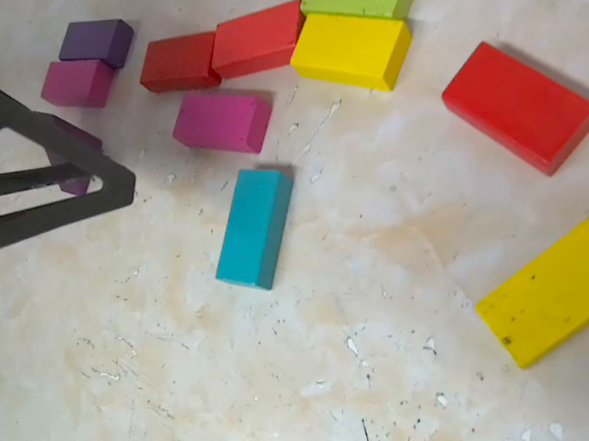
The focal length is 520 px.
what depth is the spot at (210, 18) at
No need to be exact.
38 centimetres or so.
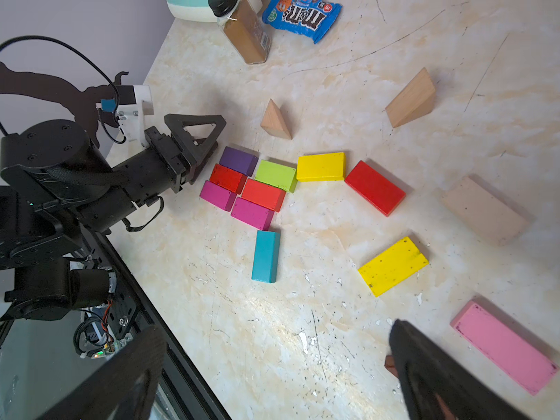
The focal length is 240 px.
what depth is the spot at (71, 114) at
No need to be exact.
55 centimetres or so.
